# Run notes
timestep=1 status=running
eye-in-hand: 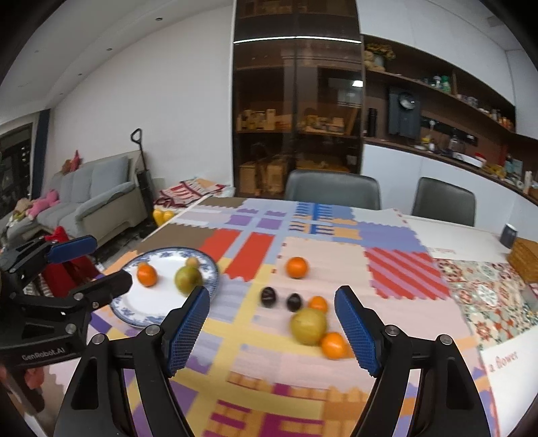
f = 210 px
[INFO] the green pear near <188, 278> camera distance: 292 mm.
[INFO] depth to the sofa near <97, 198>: 1302 mm.
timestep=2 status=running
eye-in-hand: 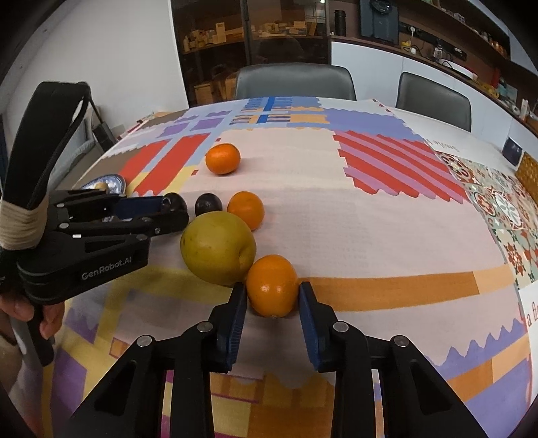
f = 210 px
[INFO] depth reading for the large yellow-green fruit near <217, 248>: 113 mm.
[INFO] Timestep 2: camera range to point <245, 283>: 131 mm.
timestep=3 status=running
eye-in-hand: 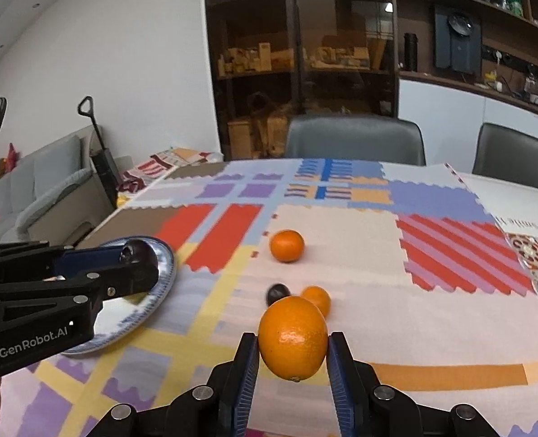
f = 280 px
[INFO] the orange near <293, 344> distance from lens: 99 mm.
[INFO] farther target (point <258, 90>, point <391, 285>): Point <258, 90>.
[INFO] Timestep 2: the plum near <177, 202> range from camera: 171 mm.
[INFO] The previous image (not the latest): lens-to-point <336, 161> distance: 238 mm.
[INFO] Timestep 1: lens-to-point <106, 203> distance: 1398 mm.
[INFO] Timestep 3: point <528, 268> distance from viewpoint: 259 mm.
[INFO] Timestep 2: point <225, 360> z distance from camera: 63 mm.
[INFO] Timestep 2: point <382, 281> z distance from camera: 133 mm.
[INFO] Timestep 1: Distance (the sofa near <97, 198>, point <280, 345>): 1904 mm.
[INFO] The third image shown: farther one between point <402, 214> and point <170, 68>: Point <170, 68>.
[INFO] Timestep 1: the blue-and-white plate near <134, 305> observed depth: 272 mm.
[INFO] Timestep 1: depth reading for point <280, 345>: 241 mm.
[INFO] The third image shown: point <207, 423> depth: 60 mm.
